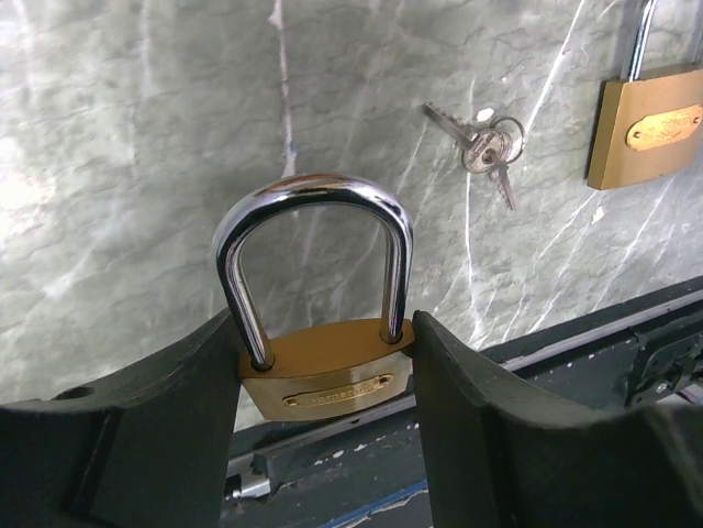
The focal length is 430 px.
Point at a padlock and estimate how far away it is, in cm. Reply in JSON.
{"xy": [335, 369], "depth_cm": 11.9}
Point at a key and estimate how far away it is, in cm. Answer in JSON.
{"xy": [447, 123], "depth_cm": 17.3}
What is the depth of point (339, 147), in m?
0.160
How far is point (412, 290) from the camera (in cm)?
20.7
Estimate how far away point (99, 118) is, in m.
0.126
